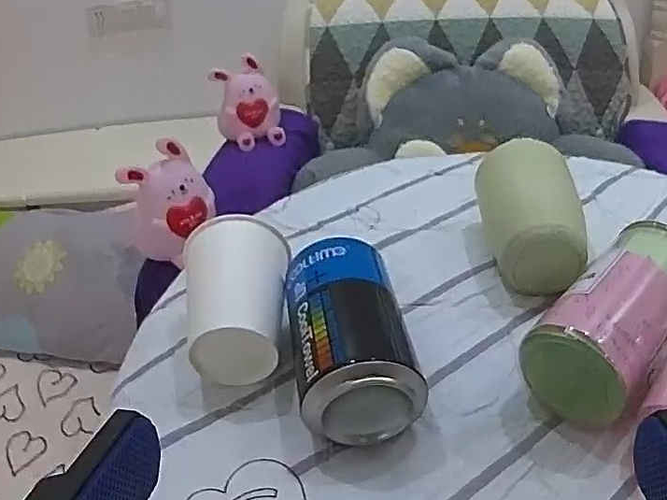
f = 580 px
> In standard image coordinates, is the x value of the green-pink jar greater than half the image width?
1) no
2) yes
2) yes
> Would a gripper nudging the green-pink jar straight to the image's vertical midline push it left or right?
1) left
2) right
1) left
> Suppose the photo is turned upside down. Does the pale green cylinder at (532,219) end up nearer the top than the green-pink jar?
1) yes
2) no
2) no
